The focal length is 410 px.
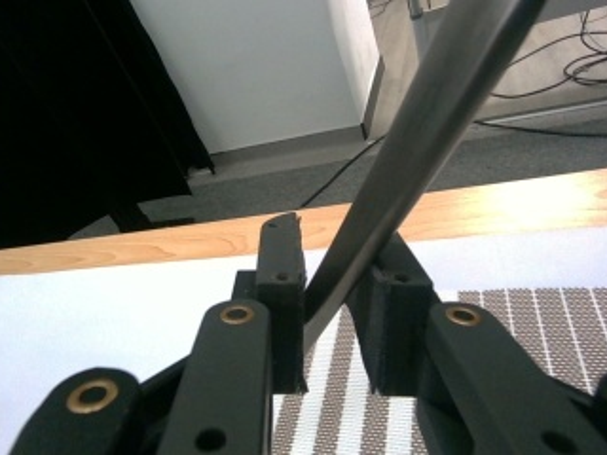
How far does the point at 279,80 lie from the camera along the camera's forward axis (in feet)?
5.531

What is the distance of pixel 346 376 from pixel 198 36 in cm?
169.6

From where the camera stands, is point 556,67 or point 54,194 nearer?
point 54,194

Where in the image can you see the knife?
(420, 143)

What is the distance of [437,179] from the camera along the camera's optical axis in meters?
1.380

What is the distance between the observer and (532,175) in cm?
124.0

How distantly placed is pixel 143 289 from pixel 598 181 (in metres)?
0.360

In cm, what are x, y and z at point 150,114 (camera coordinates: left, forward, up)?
(49.3, 130.9, 36.4)

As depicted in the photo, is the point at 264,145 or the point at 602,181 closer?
the point at 602,181

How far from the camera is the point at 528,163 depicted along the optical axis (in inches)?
50.66

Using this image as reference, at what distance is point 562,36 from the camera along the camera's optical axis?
1.847m

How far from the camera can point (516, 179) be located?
1251mm

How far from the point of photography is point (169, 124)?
1.816 meters

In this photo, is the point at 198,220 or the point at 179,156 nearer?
the point at 198,220

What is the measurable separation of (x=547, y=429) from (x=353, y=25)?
1.954 metres

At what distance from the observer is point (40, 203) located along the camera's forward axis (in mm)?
1405

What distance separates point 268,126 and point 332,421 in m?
1.728

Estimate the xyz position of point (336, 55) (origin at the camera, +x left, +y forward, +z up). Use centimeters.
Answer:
(-12.6, 158.9, 66.1)
